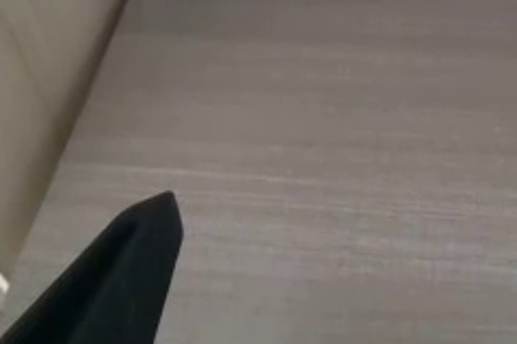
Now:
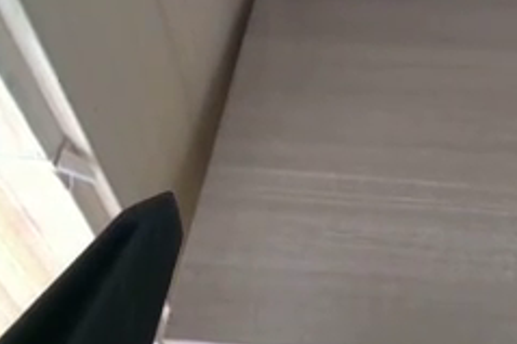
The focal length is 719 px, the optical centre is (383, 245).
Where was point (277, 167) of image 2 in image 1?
[128, 164]
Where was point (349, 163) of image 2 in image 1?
[201, 160]
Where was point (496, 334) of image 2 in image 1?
[324, 330]
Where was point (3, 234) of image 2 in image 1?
out of view
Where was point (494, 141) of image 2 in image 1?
[350, 137]
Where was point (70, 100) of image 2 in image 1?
out of view
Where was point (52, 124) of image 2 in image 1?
out of view
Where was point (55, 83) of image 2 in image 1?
out of view
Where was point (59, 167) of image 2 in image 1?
out of view
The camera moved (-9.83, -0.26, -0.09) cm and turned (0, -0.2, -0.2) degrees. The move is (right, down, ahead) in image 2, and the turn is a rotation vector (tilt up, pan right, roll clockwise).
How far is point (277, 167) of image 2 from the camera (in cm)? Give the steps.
In image 1: (128, 164)
Lens distortion: small
Without the rotation = (128, 164) rotated by (0, 0.2, 0.2) degrees = (131, 163)
Disparity in x = 131 - 277 = -146 px
Pixels from centre = 131 - 383 = -252 px
Depth = (focal length × move right - pixels from centre × move ahead) / disparity = (719 × (-9.83) - (-252) × (-0.09)) / (-146) = (-7067.77 - 22.68) / (-146) = -7090.45 / (-146) = 48.6 cm
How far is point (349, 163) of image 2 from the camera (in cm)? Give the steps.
In image 1: (201, 160)
Lens distortion: small
Without the rotation = (201, 160) rotated by (0, 0.2, 0.2) degrees = (204, 159)
Disparity in x = 204 - 349 = -145 px
Pixels from centre = 204 - 383 = -179 px
Depth = (focal length × move right - pixels from centre × move ahead) / disparity = (719 × (-9.83) - (-179) × (-0.09)) / (-145) = (-7067.77 - 16.11) / (-145) = -7083.88 / (-145) = 48.9 cm
